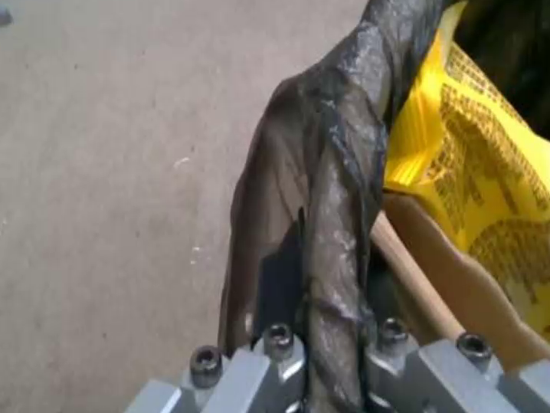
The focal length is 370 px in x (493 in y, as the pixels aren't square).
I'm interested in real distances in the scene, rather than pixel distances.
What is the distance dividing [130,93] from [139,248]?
0.39 metres

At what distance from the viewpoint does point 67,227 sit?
2.335ft

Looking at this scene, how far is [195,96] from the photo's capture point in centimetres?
91.1

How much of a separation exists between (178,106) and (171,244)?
0.32 meters

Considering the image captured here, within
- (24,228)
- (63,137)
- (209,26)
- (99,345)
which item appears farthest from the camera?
(209,26)

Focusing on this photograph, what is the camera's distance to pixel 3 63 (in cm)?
106.2

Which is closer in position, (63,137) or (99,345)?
(99,345)

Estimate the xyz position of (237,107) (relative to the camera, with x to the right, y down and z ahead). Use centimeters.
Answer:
(-8.7, -16.9, 87.7)

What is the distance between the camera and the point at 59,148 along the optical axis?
2.765 ft

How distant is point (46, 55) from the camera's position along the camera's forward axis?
107.0cm

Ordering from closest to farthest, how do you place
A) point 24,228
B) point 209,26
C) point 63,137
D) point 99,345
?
point 99,345
point 24,228
point 63,137
point 209,26

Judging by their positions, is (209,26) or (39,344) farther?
(209,26)

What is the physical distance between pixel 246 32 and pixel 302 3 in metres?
0.19

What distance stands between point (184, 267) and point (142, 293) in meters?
0.07

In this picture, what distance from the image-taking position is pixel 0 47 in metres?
1.11

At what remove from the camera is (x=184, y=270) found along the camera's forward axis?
641mm

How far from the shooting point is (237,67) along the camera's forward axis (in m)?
0.97

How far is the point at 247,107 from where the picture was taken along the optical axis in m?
0.87

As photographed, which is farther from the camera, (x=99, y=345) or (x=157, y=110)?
(x=157, y=110)

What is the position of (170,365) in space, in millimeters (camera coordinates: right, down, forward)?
(-154, 177, 550)

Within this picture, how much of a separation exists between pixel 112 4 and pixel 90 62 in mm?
251

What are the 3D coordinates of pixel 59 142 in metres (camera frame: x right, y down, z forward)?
(-0.483, -0.106, 0.853)

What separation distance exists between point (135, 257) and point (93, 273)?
2.88 inches
